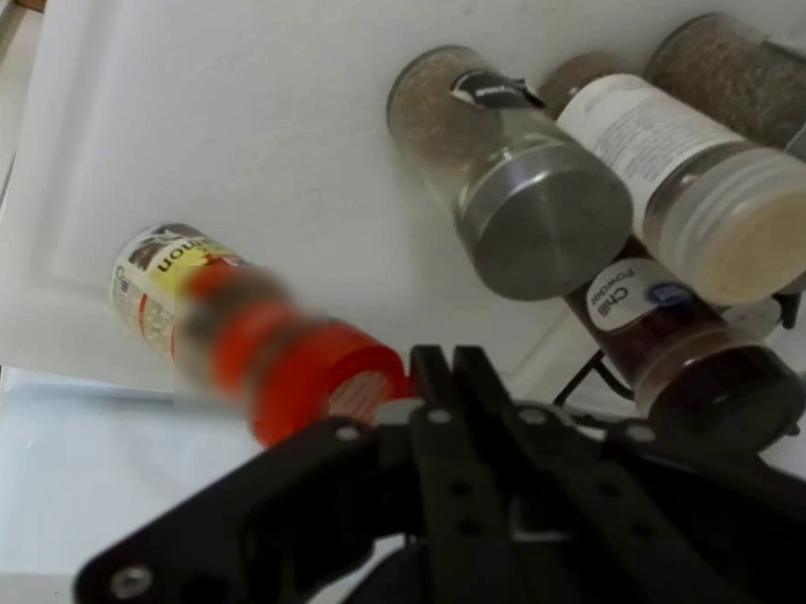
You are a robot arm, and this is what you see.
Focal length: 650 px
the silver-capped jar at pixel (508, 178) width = 4 cm
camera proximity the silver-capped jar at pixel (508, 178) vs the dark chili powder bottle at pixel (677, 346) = the silver-capped jar
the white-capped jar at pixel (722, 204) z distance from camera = 18 cm
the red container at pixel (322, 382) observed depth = 17 cm
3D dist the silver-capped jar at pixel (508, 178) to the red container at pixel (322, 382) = 7 cm
